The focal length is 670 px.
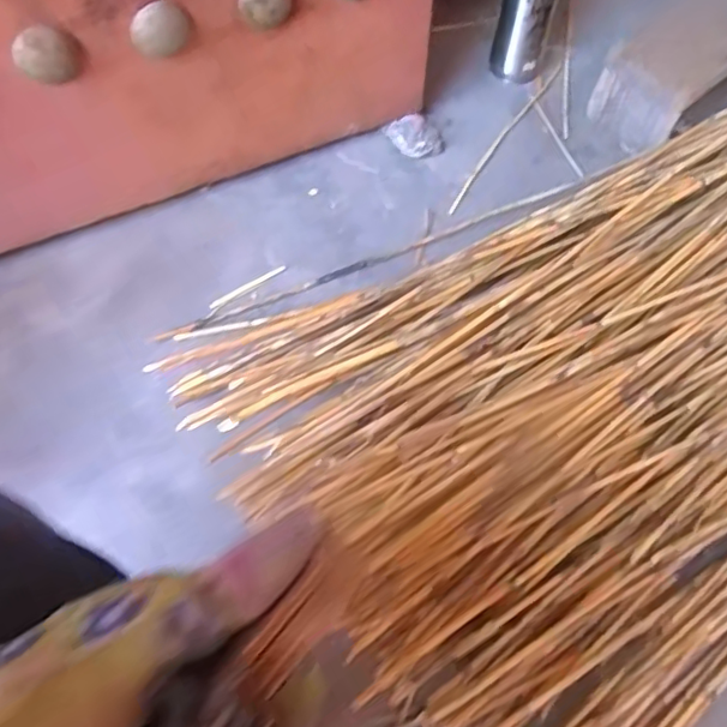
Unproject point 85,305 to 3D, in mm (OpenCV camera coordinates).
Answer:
(-350, -75, 860)

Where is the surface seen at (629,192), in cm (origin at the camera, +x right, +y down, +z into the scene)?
(34.5, -22.2, 83.6)

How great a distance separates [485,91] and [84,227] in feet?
2.090

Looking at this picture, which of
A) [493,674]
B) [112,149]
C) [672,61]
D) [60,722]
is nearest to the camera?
[60,722]

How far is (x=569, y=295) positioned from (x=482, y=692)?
41.8 cm

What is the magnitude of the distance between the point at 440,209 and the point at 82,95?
0.463 m

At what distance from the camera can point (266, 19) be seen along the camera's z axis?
73.0 centimetres

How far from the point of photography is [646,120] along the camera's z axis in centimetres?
93.6

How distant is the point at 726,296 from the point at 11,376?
2.781 feet

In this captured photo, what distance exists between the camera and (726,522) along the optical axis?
0.681 metres

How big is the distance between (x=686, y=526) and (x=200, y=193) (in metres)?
0.725

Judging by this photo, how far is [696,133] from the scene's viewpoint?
88.3cm

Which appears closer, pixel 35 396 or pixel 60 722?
pixel 60 722

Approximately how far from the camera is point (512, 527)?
0.621 meters

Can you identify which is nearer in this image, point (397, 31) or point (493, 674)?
point (493, 674)

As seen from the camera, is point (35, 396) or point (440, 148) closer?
point (35, 396)

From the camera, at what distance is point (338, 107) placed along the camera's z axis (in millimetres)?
897

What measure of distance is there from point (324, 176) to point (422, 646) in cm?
63.5

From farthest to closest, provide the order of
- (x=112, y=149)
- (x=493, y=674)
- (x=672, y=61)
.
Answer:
1. (x=672, y=61)
2. (x=112, y=149)
3. (x=493, y=674)

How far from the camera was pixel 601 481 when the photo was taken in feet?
2.138

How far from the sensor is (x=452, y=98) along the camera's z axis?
3.396 ft

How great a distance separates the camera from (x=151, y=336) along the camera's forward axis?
2.711ft

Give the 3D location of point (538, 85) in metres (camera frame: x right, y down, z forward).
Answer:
(0.282, -0.448, 1.036)
